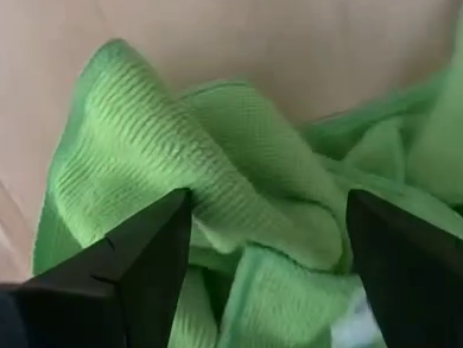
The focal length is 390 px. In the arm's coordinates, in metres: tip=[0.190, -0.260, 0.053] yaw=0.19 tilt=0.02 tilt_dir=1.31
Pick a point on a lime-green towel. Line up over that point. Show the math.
Lime-green towel: pixel (214, 198)
Spot straight below the gripper: (273, 203)
Error right in the image ≈ -0.017 m
Error up in the image ≈ 0.003 m
Image right, in the arm's axes = (cos(yaw), sin(yaw)) = (cos(0.19), sin(0.19)) = (0.982, 0.189)
Image up, in the arm's axes = (-sin(yaw), cos(yaw)) = (-0.189, 0.982)
Move = error right × image right + error up × image up = -0.017 × (0.982, 0.189) + 0.003 × (-0.189, 0.982) = (-0.017, 0.000) m
Target = tip + move = (0.190, -0.260) + (-0.017, 0.000) = (0.173, -0.260) m
Distance to move = √((-0.017)² + 0.000²) = 0.017 m
Lined up before moving (within 0.02 m)? 0.017 < 0.02, so yes
